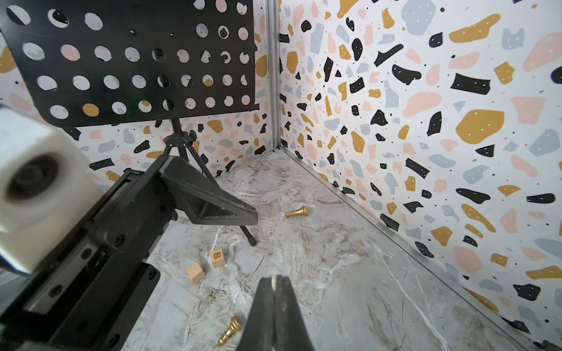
> Less than 70 cm between the lens and pixel column 39, row 64?
A. No
B. Yes
B. Yes
> What's the difference between how far pixel column 308, row 132 is and how far pixel column 428, row 255 is from the camera?
A. 32.1 cm
B. 5.8 cm
C. 18.2 cm
D. 10.3 cm
C. 18.2 cm
> Depth of pixel column 421, row 325 from the viewer?
A. 202.0 cm
B. 72.7 cm
C. 121.2 cm
D. 43.6 cm
D. 43.6 cm
